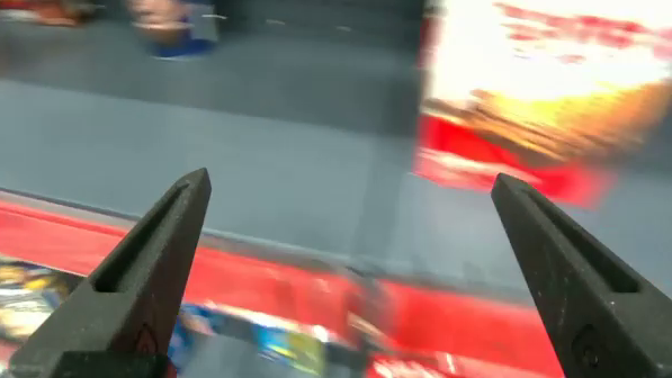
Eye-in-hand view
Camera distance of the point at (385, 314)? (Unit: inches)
about 7.9 in
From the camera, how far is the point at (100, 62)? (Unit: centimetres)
about 36.1 cm
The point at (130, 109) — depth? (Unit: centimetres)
about 30.7 cm
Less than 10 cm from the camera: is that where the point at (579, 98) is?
nope
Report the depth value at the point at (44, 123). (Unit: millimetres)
about 291 mm
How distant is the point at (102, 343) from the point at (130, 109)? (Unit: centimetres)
about 29.5 cm
